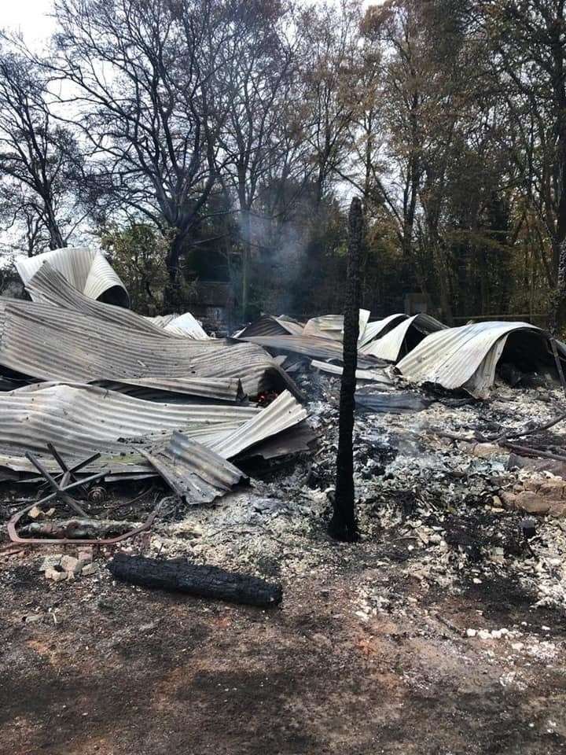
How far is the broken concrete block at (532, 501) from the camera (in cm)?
343.8
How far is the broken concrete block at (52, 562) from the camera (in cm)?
285.9
